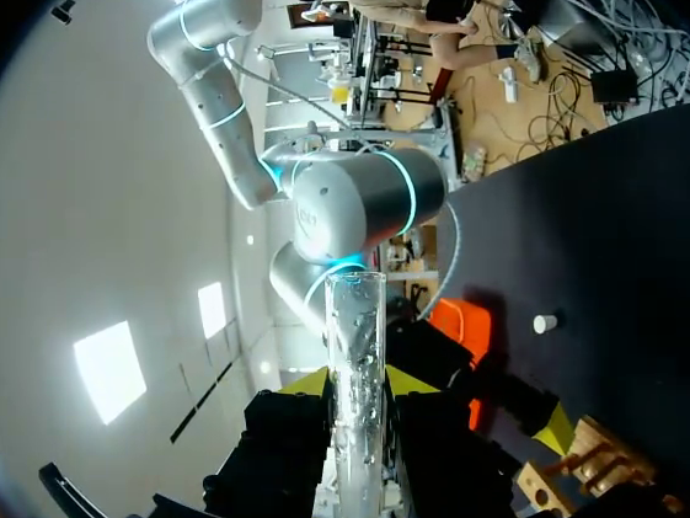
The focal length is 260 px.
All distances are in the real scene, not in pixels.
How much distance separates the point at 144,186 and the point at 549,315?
8.388 ft

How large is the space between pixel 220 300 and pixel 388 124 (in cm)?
397.6

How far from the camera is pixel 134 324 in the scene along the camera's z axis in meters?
1.509

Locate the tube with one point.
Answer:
[354, 380]

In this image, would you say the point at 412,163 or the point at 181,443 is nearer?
the point at 412,163

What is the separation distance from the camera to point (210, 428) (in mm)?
2248

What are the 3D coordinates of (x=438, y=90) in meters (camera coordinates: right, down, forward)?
(0.842, -1.578, 1.944)

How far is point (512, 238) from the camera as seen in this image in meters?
0.336

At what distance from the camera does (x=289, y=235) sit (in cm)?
516.2

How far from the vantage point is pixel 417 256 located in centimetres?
227.4

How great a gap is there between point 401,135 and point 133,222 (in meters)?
2.427

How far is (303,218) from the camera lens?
0.257 m

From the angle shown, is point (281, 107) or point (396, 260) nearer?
point (396, 260)

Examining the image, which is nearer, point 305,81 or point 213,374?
point 213,374

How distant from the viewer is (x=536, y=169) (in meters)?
0.261

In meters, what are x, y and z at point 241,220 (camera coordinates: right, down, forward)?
(-1.653, -0.620, 3.931)

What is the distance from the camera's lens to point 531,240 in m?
0.289

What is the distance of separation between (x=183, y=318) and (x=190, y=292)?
0.310 metres
